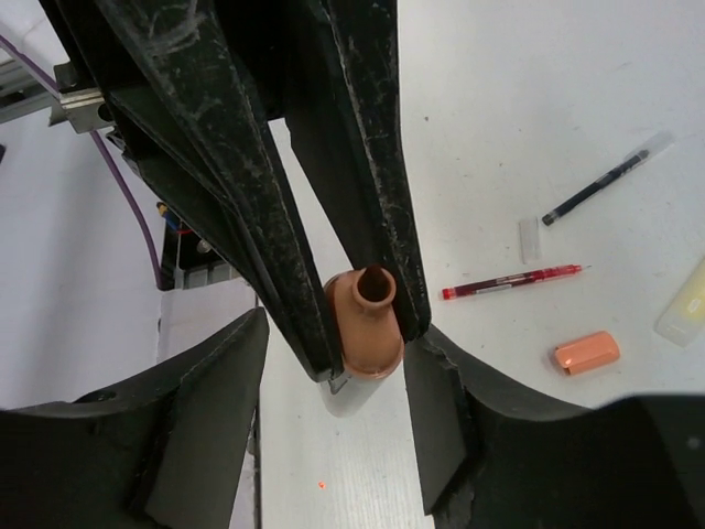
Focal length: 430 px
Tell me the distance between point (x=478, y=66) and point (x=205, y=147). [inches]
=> Roughly 20.1 inches.
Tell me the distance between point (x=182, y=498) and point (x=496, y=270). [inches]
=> Roughly 13.7 inches.
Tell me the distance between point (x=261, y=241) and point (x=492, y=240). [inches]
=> Roughly 13.8 inches.
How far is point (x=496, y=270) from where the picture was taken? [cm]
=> I'd say 38.2 centimeters.
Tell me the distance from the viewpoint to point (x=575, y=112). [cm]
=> Roughly 43.3 centimeters from the viewpoint.
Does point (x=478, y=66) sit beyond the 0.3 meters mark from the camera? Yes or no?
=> yes
